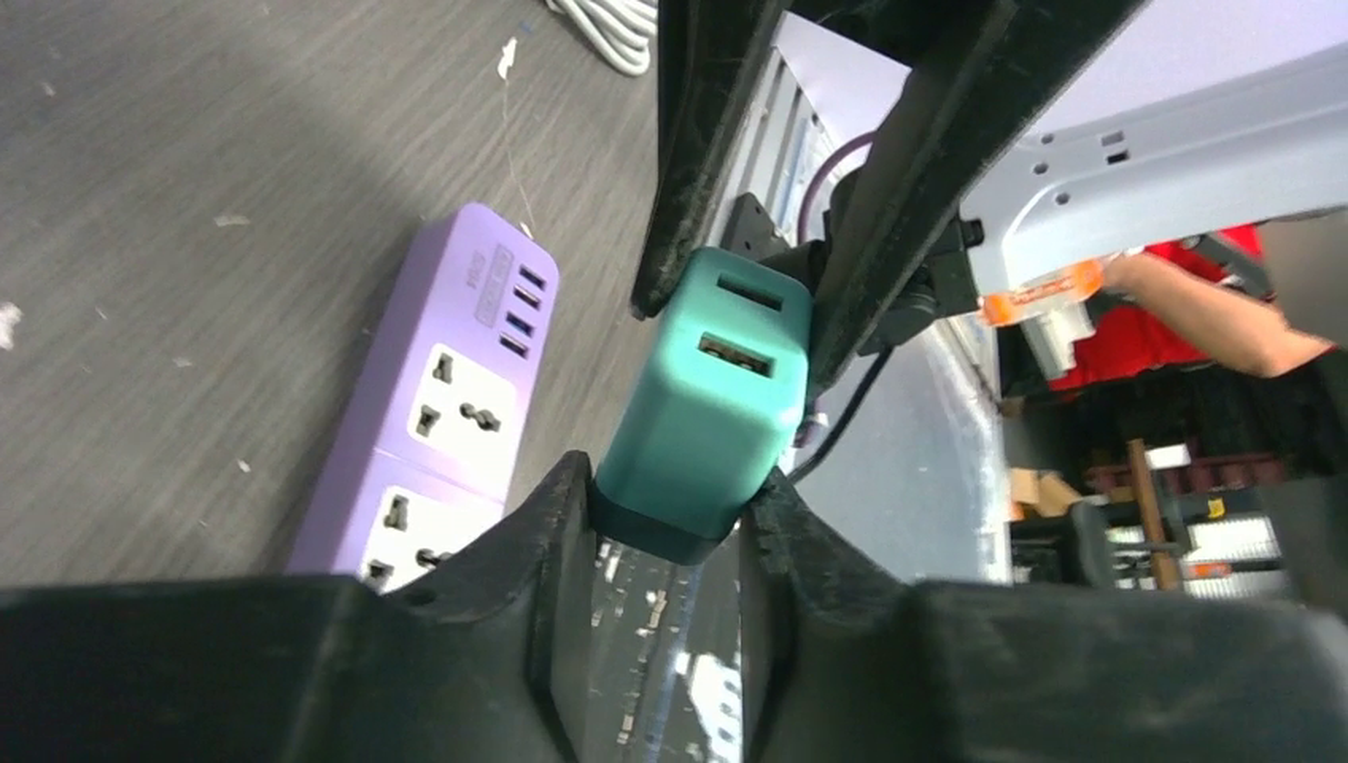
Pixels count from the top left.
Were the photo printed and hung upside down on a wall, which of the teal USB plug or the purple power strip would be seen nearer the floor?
The purple power strip
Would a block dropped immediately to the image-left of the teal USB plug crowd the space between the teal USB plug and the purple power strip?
Yes
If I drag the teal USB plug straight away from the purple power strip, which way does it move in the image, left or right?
Right
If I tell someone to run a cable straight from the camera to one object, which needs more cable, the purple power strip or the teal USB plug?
The purple power strip
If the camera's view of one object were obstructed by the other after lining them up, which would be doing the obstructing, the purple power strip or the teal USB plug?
The teal USB plug
